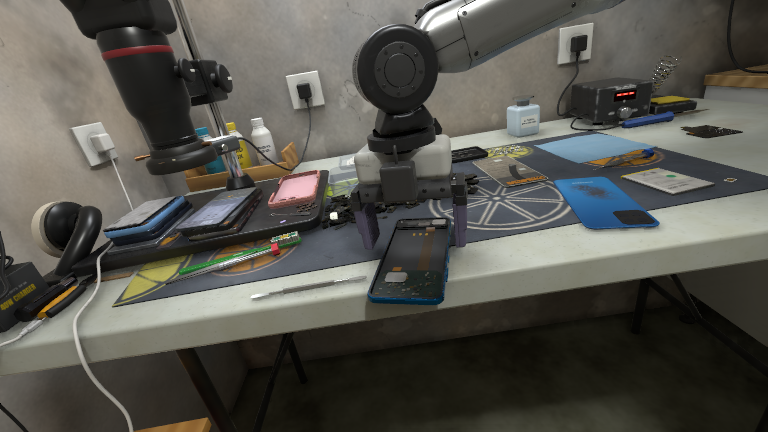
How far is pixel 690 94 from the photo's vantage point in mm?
916

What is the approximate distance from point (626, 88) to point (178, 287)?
929 millimetres

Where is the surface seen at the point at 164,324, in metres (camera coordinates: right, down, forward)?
(-0.232, 0.115, 0.352)

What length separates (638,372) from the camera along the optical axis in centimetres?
100.9

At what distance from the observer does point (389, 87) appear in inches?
11.25

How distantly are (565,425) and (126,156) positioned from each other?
1345 millimetres

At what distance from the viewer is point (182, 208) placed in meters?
0.577

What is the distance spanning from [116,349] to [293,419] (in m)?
0.846

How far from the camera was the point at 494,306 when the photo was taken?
3.900 ft

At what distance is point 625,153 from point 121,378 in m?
1.098

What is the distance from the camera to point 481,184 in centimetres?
56.0

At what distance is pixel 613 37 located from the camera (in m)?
0.851

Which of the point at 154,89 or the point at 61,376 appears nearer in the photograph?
the point at 154,89

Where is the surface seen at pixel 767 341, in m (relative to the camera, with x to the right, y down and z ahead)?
(0.984, 0.322, 0.855)

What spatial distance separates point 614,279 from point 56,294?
66.2 cm

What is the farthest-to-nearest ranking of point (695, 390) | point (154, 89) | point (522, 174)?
point (695, 390)
point (522, 174)
point (154, 89)

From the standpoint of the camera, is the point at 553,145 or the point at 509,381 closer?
the point at 553,145

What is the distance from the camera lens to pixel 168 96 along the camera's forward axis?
443 millimetres

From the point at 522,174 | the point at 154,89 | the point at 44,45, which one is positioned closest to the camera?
the point at 154,89

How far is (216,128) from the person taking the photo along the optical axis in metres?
0.625

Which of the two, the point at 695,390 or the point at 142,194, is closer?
the point at 142,194

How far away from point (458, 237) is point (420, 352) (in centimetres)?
97.5

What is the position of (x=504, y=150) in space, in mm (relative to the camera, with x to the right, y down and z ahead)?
(260, -141, 718)
